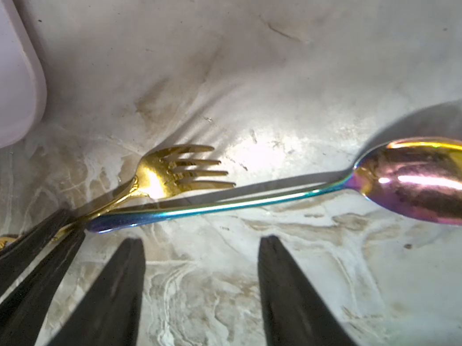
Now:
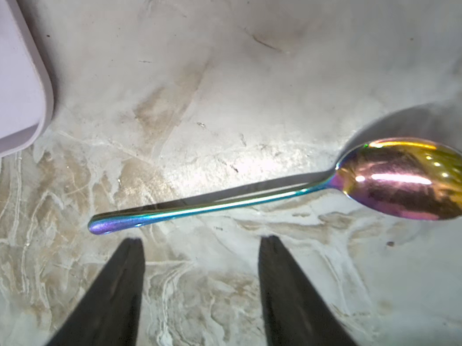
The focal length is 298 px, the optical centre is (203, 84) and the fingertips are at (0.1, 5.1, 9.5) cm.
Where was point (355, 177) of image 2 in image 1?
[377, 178]
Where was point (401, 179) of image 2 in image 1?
[426, 181]
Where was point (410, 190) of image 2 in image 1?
[435, 193]
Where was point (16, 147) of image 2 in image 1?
[6, 141]
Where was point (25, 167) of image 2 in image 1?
[17, 162]
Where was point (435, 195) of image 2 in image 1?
out of view
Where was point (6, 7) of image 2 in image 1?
out of view
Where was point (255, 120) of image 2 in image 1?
[267, 115]
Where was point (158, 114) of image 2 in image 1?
[162, 107]
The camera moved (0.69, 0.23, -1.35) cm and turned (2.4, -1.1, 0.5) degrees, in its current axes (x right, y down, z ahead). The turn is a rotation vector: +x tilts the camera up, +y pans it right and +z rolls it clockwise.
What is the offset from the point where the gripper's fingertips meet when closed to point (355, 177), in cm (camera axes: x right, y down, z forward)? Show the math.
Match in image 1: (377, 178)
Lens distortion: small
Corrected for the turn = (377, 178) rotated by (-2.4, 1.1, -0.5) degrees = (388, 192)
Parallax in x = 388 - 355 = 33 px
Pixels from centre = 388 - 203 = 185 px
Depth = (focal length * move right - pixels from centre * move ahead) / parallax = (298 * 0.69 - 185 * (-1.35)) / 33 = (205.62 - (-249.75)) / 33 = 455.37 / 33 = 13.8 cm
Right of the camera ~ 7.1 cm
Down from the camera ~ 4.0 cm
From the fingertips = (right, down, depth) - fingertips = (7.1, 4.0, 13.8) - (0.1, 5.1, 9.5) = (7.0, -1.1, 4.3) cm
Would the fingertips close on that exact spot? no
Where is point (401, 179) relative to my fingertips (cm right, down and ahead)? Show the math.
Match in image 1: (426, 181)
Lens distortion: small
Corrected for the turn = (426, 181) rotated by (-2.4, 1.1, -0.5) degrees = (439, 195)
Parallax in x = 439 - 401 = 38 px
Pixels from centre = 439 - 203 = 236 px
Depth = (focal length * move right - pixels from centre * move ahead) / parallax = (298 * 0.69 - 236 * (-1.35)) / 38 = (205.62 - (-318.6)) / 38 = 524.22 / 38 = 13.8 cm
Right of the camera ~ 9.2 cm
Down from the camera ~ 4.1 cm
From the fingertips = (right, down, depth) - fingertips = (9.2, 4.1, 13.8) - (0.1, 5.1, 9.5) = (9.1, -1.0, 4.3) cm
Would the fingertips close on that exact spot? no
